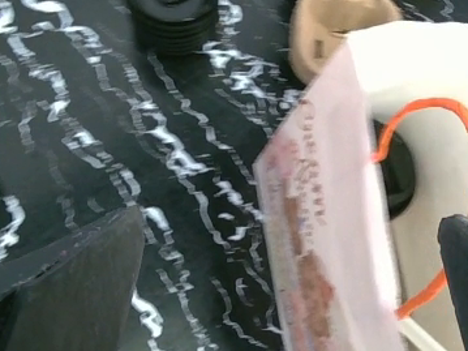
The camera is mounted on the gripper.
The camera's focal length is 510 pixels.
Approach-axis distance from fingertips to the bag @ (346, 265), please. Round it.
Roughly 2 in
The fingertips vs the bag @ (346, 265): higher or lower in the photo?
Higher
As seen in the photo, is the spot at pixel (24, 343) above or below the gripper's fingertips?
Below
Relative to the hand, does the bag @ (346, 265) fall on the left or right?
Right
